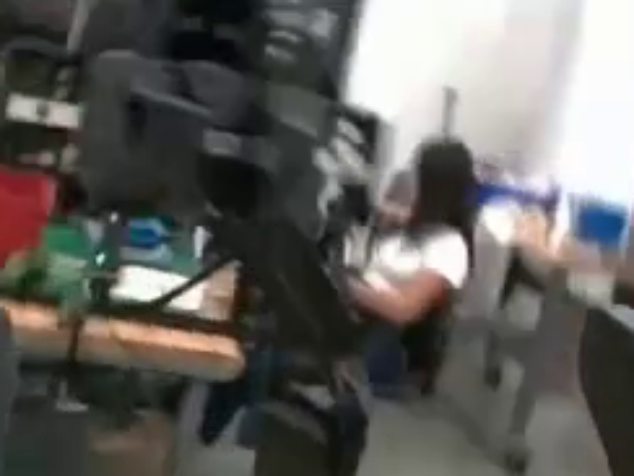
- estimated depth of the spot at pixel (365,55): 16.0 ft.
- the spot at pixel (430,120) camera distance: 15.4 ft.
- farther from viewpoint the spot at pixel (611,48) vs the spot at pixel (175,305): The spot at pixel (611,48).
- the spot at pixel (216,375) depth (from camera): 6.6 ft.
- the spot at pixel (185,355) depth from viewpoint: 6.5 ft.
